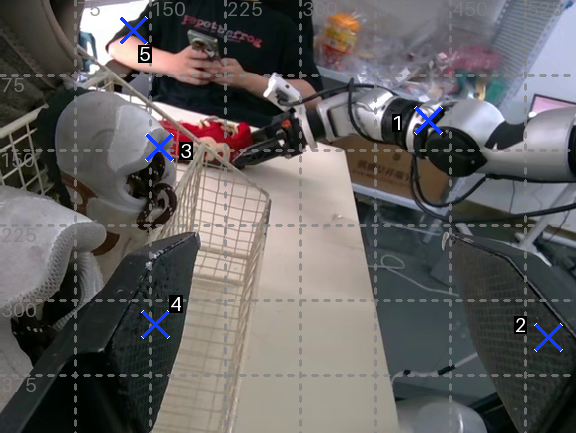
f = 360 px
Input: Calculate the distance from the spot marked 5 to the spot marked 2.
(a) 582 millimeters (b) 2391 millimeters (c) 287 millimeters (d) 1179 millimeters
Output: d
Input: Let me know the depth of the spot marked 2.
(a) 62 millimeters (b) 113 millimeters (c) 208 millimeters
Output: a
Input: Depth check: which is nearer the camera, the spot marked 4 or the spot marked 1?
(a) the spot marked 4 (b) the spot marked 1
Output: a
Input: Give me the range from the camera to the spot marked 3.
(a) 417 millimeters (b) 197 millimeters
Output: b
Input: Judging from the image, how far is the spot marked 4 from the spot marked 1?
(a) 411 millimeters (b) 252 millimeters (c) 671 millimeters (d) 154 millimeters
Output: a
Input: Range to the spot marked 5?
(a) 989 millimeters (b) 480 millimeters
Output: a
